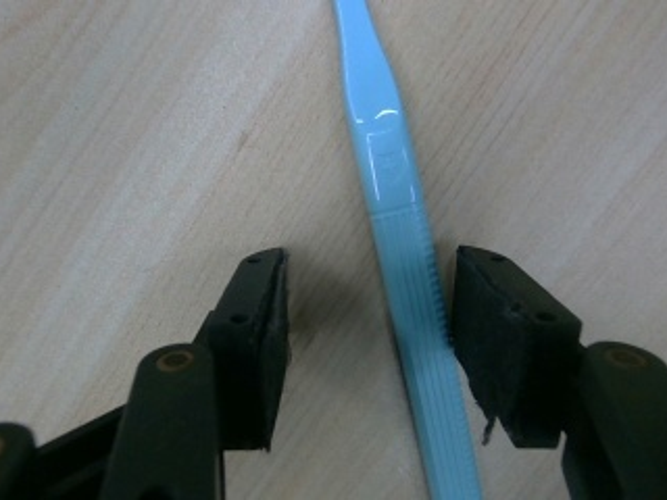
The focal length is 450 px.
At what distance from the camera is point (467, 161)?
10.8cm

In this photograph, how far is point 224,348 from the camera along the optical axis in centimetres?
6.8

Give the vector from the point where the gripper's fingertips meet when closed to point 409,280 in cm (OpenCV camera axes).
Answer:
(0.8, 0.0, -0.7)

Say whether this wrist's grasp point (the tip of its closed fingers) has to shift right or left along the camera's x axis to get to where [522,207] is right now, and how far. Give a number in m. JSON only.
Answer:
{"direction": "right", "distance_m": 0.036}

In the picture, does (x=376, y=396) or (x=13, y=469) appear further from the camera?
(x=376, y=396)

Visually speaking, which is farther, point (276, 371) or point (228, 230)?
point (228, 230)

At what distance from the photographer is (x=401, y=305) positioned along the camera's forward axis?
108mm

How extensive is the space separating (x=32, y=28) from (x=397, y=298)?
0.344ft

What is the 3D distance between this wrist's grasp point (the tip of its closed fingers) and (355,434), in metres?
0.04

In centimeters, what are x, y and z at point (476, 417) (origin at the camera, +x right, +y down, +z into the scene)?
(3.8, 4.4, 11.8)

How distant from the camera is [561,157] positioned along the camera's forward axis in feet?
0.35

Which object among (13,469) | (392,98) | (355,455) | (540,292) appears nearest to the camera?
(13,469)

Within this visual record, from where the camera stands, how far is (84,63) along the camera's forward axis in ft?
0.34

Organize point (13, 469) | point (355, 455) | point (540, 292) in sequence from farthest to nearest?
point (355, 455)
point (540, 292)
point (13, 469)

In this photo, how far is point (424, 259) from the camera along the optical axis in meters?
0.10

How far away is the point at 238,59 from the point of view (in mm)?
104

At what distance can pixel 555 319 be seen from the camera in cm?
6.8

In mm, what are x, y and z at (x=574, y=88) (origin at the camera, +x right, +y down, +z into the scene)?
(56, -38, 105)

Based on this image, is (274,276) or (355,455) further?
(355,455)

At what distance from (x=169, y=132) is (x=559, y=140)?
0.304ft

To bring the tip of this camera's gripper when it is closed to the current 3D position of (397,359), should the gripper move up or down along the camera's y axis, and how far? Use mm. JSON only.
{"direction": "down", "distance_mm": 20}

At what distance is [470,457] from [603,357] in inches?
2.41

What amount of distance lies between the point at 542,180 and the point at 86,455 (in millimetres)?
107

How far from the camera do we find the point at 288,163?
108 millimetres

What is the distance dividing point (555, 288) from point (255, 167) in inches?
3.15

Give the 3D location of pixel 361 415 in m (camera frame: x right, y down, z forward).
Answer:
(0.007, 0.043, 0.118)
